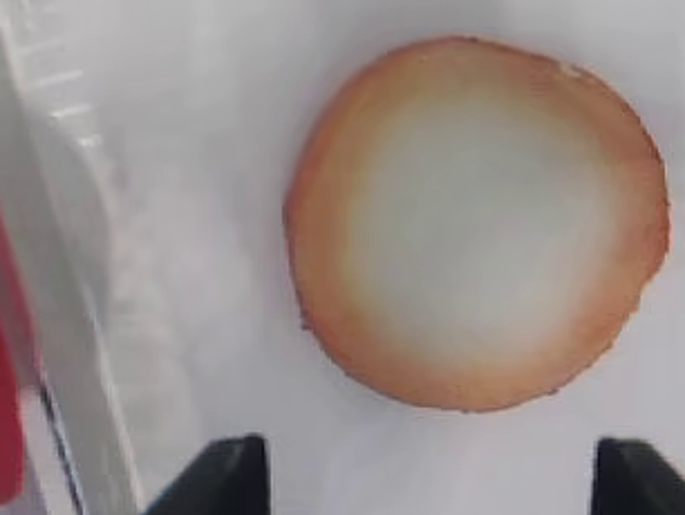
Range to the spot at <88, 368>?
I'd say 28 centimeters.
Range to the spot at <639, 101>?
I'd say 28 centimeters.
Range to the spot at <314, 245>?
I'd say 26 centimeters.
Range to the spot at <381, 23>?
I'd say 27 centimeters.
